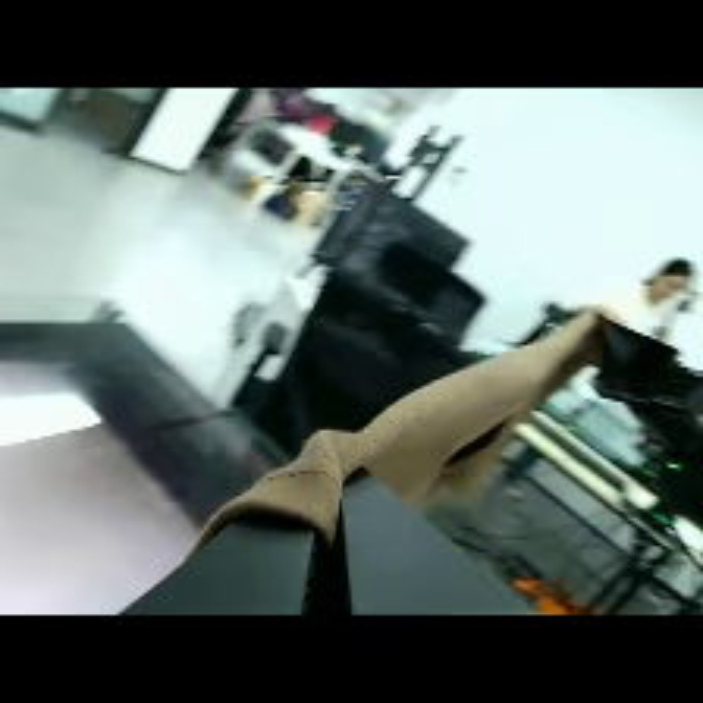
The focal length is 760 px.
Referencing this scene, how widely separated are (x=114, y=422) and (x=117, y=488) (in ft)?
0.540

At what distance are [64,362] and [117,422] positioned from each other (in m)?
0.156

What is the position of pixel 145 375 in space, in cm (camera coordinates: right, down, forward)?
(-33.1, 2.0, 137.4)

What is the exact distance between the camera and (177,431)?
4.146ft

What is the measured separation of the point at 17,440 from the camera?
1000 millimetres

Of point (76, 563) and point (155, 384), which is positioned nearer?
point (76, 563)

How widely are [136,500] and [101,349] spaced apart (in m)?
0.411

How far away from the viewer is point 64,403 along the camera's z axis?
3.740 feet

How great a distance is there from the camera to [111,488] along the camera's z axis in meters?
1.032

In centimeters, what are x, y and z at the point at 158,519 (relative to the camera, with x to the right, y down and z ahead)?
(-23.2, 21.3, 103.4)

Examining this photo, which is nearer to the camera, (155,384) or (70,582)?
(70,582)

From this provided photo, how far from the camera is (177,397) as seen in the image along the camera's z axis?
1372mm

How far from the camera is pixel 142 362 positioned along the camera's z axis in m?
1.416

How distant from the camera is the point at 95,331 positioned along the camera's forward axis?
141.7 centimetres

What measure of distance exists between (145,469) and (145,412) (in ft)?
0.528

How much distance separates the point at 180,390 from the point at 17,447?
1.424 ft

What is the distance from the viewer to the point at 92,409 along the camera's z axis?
116.9 centimetres

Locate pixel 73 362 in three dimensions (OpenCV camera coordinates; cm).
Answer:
(-42.6, -0.3, 126.5)

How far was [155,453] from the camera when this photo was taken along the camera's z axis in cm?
116.5

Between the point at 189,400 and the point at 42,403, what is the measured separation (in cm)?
32.4

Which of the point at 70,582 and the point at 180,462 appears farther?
the point at 180,462
